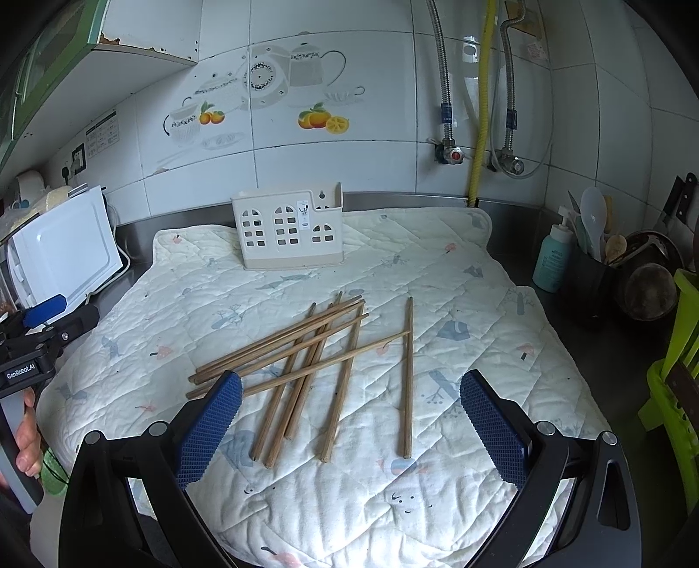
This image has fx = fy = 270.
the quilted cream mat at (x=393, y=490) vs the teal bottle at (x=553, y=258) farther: teal bottle
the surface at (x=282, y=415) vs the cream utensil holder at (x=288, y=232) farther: cream utensil holder at (x=288, y=232)
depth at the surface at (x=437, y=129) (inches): 17
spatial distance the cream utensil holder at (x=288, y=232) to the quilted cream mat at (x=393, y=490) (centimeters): 41
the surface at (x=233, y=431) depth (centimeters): 21
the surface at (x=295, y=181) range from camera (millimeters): 511
